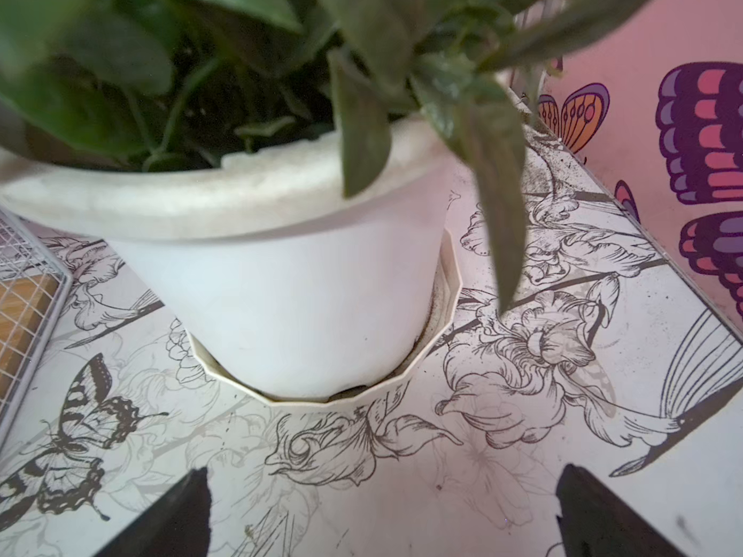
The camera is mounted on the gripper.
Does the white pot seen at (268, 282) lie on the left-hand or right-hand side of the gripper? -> Left
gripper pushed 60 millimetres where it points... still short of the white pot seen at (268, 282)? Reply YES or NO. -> NO
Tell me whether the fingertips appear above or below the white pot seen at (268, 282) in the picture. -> Below
